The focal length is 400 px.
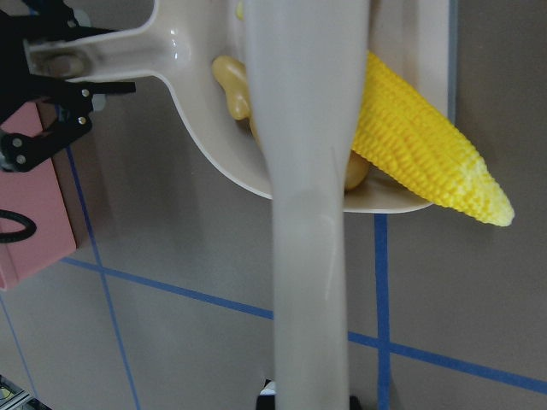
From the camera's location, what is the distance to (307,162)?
13.4 cm

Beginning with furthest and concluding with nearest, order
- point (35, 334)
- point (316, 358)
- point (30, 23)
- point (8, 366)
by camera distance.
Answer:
point (8, 366) > point (35, 334) > point (30, 23) > point (316, 358)

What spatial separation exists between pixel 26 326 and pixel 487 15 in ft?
2.94

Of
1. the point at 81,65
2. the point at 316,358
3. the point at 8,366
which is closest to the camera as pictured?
the point at 316,358

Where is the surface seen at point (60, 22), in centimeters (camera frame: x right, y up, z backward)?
(-14.4, 12.2, -26.5)

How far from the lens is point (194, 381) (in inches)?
20.12

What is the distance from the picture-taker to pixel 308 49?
0.13 m

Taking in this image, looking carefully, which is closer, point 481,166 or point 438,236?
point 481,166

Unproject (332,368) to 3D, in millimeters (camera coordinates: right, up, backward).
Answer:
(19, -54, -129)

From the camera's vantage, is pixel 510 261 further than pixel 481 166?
Yes

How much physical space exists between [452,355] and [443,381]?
28mm

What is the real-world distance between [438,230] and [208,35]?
214 mm

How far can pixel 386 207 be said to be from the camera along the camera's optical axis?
0.25 m

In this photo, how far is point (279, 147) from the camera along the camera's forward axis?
138 mm

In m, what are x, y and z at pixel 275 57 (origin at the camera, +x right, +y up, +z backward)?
(0.000, 0.051, -0.137)

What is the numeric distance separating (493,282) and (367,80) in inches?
6.33

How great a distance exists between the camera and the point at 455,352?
29.9 cm

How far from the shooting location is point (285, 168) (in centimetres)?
13.7

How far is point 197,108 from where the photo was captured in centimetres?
27.9

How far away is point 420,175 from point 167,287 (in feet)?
1.15

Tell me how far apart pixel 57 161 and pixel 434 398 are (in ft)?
1.66

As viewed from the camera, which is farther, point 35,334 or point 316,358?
point 35,334

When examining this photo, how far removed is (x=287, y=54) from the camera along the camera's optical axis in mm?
135
